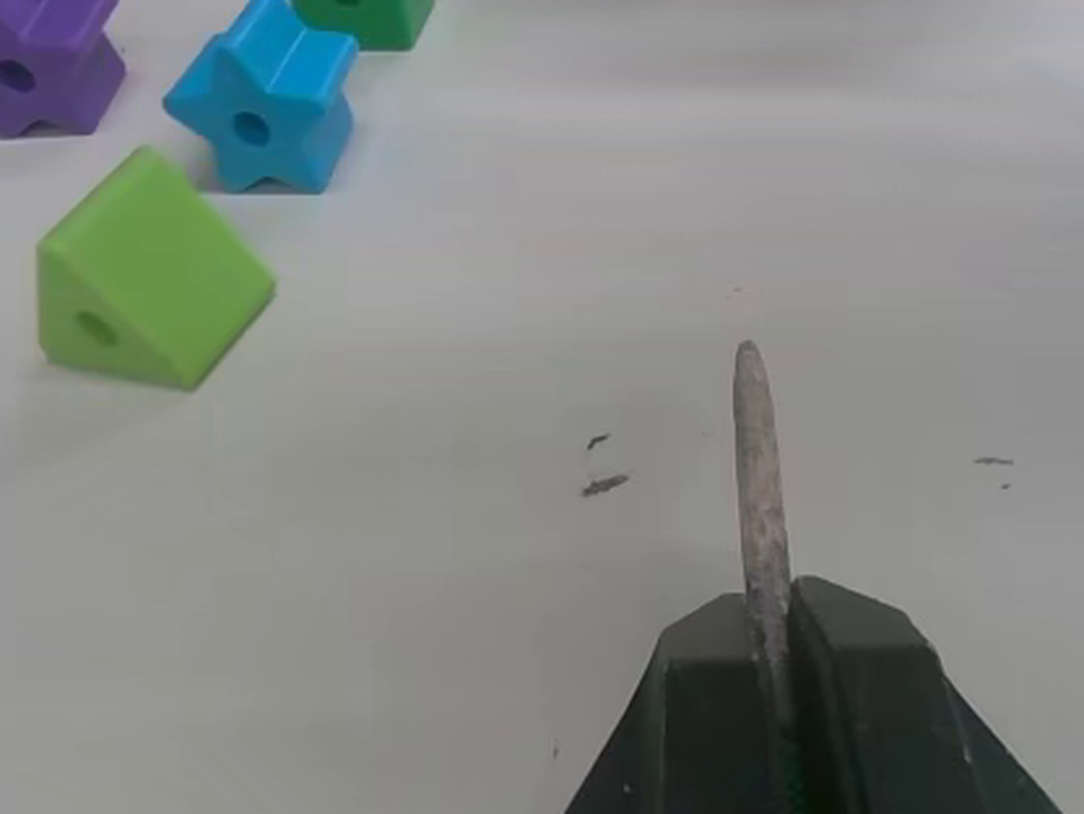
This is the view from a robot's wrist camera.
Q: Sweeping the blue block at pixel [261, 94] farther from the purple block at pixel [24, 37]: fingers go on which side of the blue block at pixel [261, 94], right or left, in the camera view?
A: left
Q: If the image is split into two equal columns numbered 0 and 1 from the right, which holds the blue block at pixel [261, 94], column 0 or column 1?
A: column 1
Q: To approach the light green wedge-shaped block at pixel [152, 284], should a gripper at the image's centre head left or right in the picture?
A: left
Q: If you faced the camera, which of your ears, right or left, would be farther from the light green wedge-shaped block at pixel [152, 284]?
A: left
